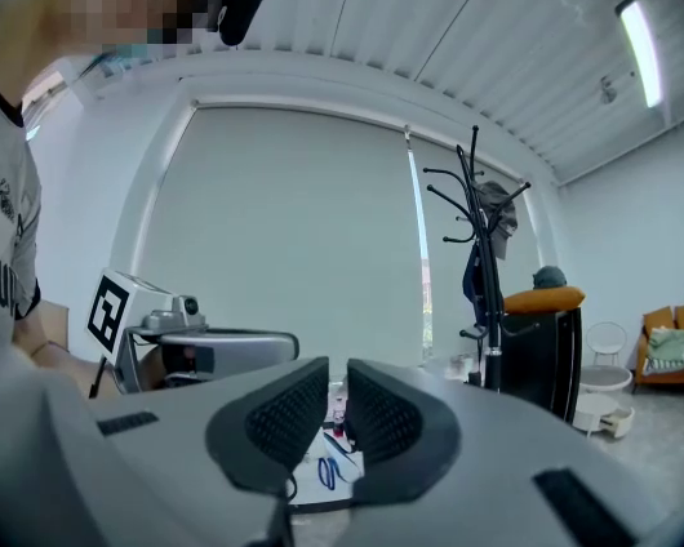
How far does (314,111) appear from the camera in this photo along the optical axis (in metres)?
1.21

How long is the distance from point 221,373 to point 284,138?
4.723ft

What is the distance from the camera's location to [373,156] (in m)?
1.27

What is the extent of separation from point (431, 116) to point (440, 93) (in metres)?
0.26

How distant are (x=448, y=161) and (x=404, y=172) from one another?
572 millimetres

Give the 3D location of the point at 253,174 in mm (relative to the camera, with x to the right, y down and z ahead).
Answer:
(-536, -593, 1039)

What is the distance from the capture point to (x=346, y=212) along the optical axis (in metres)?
1.15

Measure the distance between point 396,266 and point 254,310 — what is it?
2.773ft

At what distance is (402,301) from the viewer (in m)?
1.14

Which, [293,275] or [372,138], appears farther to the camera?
[372,138]

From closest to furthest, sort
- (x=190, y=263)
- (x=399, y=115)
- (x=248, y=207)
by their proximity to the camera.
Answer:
1. (x=190, y=263)
2. (x=248, y=207)
3. (x=399, y=115)

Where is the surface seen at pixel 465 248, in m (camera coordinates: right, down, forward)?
(0.936, -0.186, 1.327)

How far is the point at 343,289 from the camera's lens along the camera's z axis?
1070mm

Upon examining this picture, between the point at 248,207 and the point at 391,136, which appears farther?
the point at 391,136

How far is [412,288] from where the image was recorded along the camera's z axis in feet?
3.85

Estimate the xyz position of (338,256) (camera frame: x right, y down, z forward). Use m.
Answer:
(-0.019, -0.098, 1.093)

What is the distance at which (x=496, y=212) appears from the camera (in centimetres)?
53.8

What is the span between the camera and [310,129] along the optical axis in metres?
1.19

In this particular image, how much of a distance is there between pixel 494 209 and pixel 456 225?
89.1 centimetres

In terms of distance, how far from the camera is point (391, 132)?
4.490 feet

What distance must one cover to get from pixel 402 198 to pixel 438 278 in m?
0.60

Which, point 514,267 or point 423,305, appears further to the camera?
point 514,267

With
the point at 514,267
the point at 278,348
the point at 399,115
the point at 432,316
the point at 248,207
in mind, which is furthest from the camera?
the point at 514,267
